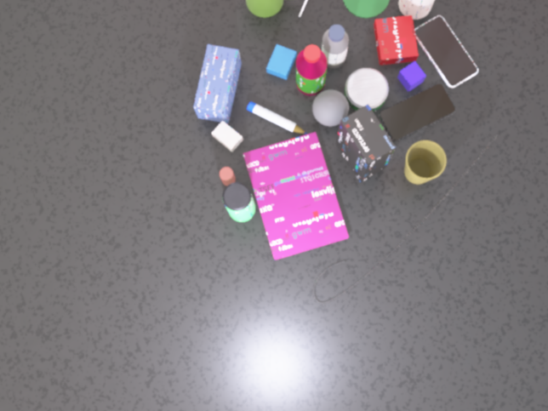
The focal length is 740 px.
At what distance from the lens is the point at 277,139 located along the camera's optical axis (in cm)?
148.6

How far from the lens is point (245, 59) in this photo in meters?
1.517

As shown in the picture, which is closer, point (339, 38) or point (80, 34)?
point (339, 38)

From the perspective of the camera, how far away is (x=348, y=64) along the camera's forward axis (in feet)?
4.951

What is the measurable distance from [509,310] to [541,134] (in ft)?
1.164

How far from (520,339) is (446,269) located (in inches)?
7.47

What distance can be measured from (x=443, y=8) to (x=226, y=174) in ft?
1.860

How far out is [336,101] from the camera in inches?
56.05

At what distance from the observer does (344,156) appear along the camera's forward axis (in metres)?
1.471

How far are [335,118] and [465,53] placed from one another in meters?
0.310

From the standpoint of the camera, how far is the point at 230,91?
143.6cm

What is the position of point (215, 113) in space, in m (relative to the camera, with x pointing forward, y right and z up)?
(1.440, -0.113, 0.178)

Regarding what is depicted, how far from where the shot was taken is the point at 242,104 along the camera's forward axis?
1.501 metres

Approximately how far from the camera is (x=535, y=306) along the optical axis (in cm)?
141.4

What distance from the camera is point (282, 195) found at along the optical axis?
4.747 ft

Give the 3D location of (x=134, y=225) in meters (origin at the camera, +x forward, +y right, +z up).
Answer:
(1.464, -0.273, -0.038)

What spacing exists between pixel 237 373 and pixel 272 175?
0.384 m

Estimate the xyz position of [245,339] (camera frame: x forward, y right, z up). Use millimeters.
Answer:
(1420, -54, -255)

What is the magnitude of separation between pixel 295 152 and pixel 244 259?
23.1 centimetres
